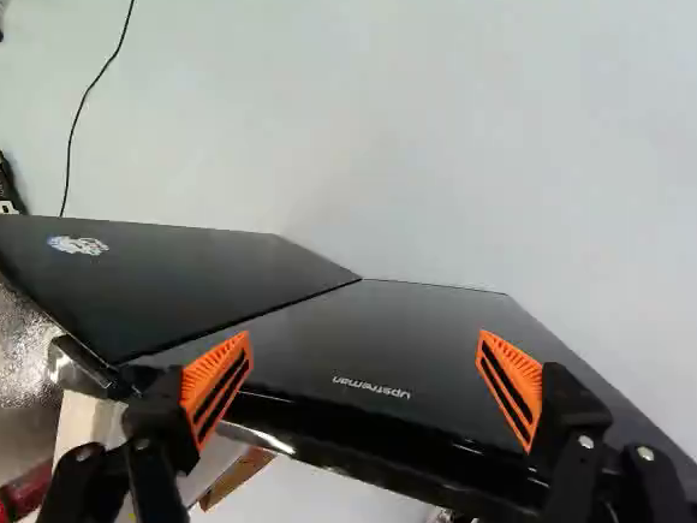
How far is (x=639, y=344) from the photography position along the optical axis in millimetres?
745

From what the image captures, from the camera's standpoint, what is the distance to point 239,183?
1.197 m

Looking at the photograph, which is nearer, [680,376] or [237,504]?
[680,376]

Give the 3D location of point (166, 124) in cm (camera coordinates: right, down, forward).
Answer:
(-79.6, -59.9, 131.8)

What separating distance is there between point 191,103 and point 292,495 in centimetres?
169.8

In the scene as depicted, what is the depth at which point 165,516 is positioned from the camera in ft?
0.266

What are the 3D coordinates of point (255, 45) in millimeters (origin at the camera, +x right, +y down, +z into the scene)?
(-354, -826, 1148)

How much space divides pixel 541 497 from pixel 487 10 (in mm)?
1182

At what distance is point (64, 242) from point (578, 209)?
45.18 inches

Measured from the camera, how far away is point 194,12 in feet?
4.078

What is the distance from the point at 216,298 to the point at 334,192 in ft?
2.267

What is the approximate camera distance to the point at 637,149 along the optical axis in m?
0.749

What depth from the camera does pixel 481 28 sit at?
2.867ft

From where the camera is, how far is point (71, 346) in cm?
27.8

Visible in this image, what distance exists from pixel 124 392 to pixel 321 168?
3.072 ft

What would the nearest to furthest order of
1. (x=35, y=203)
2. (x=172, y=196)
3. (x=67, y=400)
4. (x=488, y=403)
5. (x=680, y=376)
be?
(x=488, y=403)
(x=67, y=400)
(x=680, y=376)
(x=172, y=196)
(x=35, y=203)

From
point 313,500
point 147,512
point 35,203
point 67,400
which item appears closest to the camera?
point 147,512

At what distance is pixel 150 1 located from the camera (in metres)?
1.324

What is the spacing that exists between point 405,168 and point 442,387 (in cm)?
83.8

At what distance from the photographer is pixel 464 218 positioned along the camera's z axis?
904 millimetres

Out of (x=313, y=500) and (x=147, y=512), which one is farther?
(x=313, y=500)

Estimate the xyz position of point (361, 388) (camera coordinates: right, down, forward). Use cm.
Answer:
(1.1, 10.8, 23.8)
